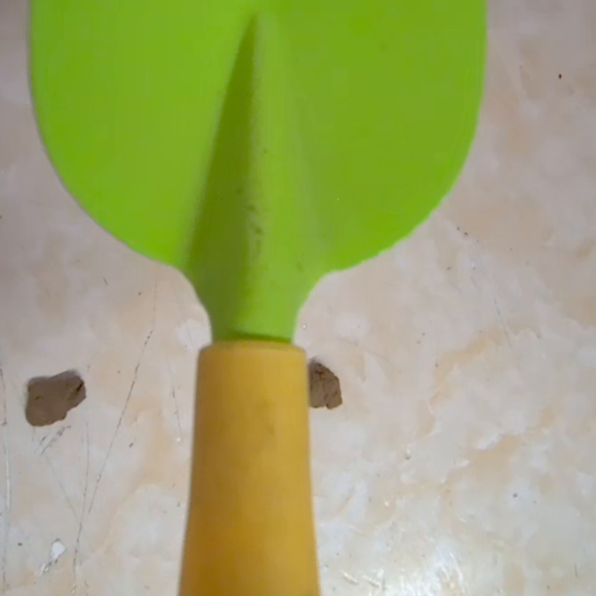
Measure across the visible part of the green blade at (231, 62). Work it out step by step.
Physical span ≈ 7.0 cm
Edge pixels: (31, 62), (482, 62)
Span in the image = 482 - 31 = 451 px
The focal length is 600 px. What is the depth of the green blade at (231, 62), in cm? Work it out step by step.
Depth = focal length × physical span / span in the image = 600 × 7.0 / 451 = 9.3 cm
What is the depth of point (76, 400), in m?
0.270
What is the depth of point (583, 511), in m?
0.325
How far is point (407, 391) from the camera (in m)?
0.312
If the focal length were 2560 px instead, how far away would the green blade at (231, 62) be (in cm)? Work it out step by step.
Depth = focal length × physical span / span in the image = 2560 × 7.0 / 451 = 39.7 cm
